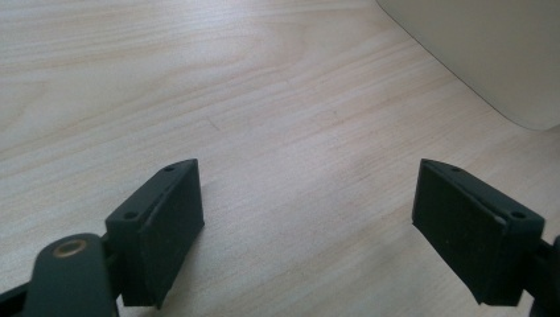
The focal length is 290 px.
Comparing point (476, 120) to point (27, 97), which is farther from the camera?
point (476, 120)

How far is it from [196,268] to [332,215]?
0.053m

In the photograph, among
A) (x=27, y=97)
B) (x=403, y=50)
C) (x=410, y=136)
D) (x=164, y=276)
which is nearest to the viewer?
(x=164, y=276)

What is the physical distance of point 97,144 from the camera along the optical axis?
10.7 cm

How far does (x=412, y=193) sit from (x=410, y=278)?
36 mm

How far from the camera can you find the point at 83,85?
4.59 inches

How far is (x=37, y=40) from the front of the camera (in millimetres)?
122

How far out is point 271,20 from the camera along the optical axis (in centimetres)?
15.8

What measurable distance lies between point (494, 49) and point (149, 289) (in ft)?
0.601

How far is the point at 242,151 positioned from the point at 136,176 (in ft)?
0.133

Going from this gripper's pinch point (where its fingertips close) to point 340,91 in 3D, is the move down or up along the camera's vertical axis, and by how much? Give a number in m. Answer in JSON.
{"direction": "up", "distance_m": 0.041}

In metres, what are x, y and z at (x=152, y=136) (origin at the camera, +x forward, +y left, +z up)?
(0.113, 0.050, 0.009)

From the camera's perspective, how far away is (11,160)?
0.323 feet

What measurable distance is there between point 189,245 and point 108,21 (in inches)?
4.52

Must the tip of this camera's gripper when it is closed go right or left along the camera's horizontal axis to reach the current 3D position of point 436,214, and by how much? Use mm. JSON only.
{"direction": "right", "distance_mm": 37}

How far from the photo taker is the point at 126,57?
0.417 feet

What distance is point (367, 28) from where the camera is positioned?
0.566 feet

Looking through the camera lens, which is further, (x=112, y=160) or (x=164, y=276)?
(x=112, y=160)

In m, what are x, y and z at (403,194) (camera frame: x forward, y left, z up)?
(0.124, -0.053, -0.016)

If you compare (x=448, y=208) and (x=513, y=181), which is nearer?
(x=448, y=208)

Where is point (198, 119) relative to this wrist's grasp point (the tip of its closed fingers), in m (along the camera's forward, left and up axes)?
(0.007, 0.044, 0.024)

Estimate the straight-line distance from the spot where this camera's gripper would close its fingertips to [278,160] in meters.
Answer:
0.014

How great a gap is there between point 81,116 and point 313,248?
0.336 feet

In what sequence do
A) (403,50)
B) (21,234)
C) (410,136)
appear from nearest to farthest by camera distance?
(21,234)
(410,136)
(403,50)

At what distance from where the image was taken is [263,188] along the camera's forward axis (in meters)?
0.112

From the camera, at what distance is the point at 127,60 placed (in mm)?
127

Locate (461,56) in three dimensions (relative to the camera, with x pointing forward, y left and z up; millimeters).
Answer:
(160, -102, 58)
